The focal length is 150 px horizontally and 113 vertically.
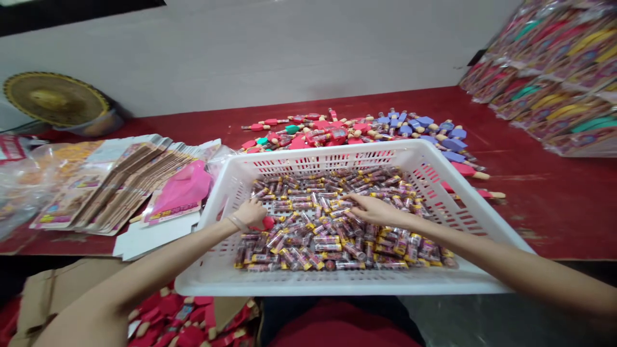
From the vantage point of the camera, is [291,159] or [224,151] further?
[224,151]

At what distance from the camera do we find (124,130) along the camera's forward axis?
111.2 cm

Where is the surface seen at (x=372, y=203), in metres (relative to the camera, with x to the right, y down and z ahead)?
(0.142, 0.081, 0.318)

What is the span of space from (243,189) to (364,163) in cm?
44.3

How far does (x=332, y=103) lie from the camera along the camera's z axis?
1030mm

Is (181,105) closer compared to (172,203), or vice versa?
(172,203)

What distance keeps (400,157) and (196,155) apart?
89.0cm

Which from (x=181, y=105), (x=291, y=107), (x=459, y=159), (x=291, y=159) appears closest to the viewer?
(x=291, y=159)

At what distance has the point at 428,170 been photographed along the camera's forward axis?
42.6 cm

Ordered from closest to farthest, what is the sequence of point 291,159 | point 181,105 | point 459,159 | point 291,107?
point 291,159 < point 459,159 < point 291,107 < point 181,105

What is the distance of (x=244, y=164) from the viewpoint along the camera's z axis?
521 mm

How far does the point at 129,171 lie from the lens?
2.219 ft

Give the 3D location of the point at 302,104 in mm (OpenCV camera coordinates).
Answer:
(-8, -644, 1069)

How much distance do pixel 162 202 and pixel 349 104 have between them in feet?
3.95

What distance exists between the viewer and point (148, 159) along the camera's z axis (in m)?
0.70

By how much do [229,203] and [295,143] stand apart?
0.39 m

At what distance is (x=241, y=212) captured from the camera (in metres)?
0.36

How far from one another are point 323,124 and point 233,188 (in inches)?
18.95

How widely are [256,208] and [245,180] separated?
7.41 inches

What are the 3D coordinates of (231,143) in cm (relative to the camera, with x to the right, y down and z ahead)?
(-40.3, -22.4, 84.7)

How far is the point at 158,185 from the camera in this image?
2.204 ft

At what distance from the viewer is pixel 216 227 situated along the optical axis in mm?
312

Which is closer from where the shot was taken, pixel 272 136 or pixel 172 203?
pixel 172 203
